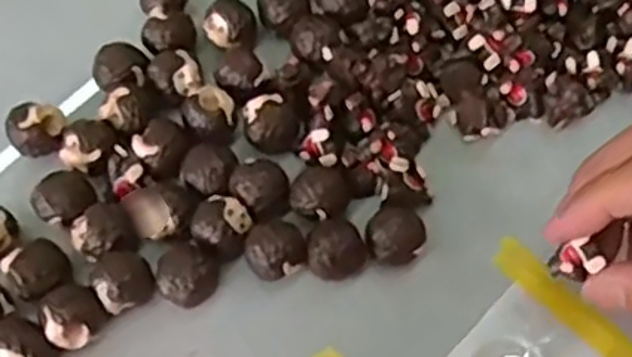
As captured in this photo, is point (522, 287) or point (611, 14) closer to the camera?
point (522, 287)

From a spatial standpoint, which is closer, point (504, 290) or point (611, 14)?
point (504, 290)

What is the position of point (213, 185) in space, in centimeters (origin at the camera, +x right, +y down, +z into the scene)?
(-4.4, 0.3, 37.0)

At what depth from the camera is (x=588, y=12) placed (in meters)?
0.408

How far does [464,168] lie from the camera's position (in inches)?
15.10

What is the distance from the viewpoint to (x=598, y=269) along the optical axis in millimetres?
316

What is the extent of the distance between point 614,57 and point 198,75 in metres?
0.196

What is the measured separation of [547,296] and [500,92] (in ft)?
0.328

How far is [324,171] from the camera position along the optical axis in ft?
1.215

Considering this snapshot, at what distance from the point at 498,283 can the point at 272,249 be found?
99 millimetres

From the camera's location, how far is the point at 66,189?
37.0cm

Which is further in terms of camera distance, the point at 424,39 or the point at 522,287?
the point at 424,39

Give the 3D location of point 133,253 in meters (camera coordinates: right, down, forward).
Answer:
(-0.076, 0.032, 0.360)

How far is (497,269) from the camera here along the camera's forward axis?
363mm

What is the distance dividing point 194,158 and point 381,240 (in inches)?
3.52

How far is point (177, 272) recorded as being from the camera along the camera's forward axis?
1.144 ft

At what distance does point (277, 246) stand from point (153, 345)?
0.215ft

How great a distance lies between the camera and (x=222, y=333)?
35.3 cm

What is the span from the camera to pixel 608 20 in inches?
15.76

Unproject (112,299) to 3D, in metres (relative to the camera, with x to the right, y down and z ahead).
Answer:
(-0.081, 0.049, 0.347)
